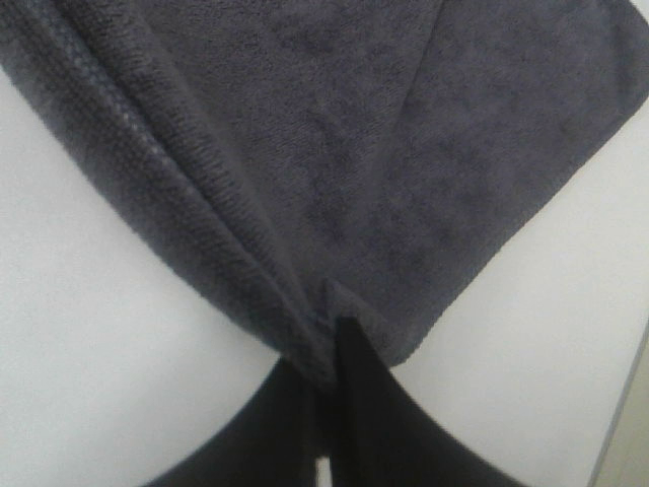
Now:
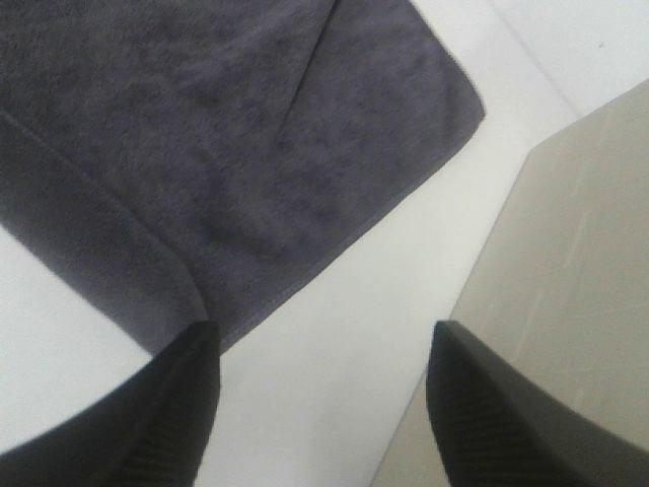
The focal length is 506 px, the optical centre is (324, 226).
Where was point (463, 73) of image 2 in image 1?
[633, 10]
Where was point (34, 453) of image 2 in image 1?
on the gripper
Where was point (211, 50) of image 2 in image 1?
out of view
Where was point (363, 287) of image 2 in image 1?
[528, 297]
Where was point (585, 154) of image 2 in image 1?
out of view
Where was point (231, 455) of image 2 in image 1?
out of view
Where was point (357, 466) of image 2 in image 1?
out of view
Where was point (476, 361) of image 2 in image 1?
on the gripper
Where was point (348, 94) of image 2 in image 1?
[493, 38]
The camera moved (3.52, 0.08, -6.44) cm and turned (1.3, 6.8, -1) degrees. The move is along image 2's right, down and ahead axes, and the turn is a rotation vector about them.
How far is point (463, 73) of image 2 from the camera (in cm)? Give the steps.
Same point in image 1: (633, 10)
Lens distortion: small
With the camera's turn undone = (633, 10) rotated by (-1.3, -6.8, 1) degrees = (557, 41)
Parallax in x = 557 - 463 = 94 px
Pixels from centre = 557 - 324 = 233 px
Depth = (focal length · move right - pixels from centre · move ahead) / parallax = (506 · 3.52 - 233 · (-6.44)) / 94 = (1781.12 - (-1500.52)) / 94 = 3281.64 / 94 = 34.9 cm
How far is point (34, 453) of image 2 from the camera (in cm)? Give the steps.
Same point in image 1: it moves with the camera, so can't triangulate
Depth ≈ 6.7 cm
